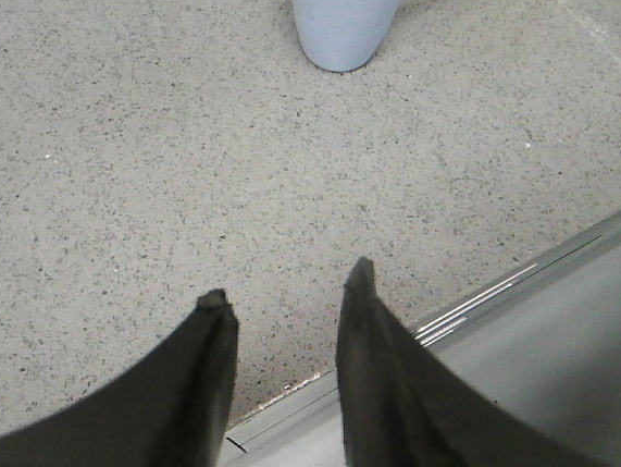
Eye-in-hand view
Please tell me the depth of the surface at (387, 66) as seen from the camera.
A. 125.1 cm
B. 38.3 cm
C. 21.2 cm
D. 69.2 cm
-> B.
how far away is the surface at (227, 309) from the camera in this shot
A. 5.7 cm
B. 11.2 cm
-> B.
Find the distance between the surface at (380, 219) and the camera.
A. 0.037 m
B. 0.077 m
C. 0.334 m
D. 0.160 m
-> C.
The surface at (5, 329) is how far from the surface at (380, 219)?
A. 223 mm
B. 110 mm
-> A.
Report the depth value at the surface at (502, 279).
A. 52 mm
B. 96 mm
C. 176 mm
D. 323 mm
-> D.
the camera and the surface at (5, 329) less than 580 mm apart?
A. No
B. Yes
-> B.
